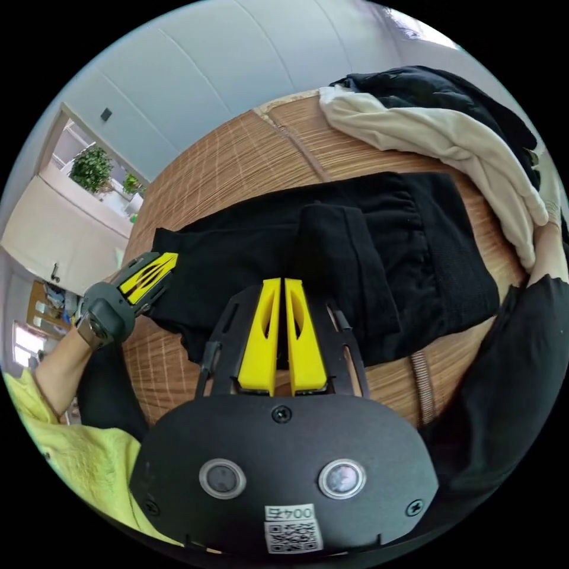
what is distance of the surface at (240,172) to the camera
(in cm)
about 39.3 cm

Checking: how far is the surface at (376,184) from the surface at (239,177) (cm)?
about 35.3 cm

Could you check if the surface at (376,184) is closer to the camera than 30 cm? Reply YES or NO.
YES

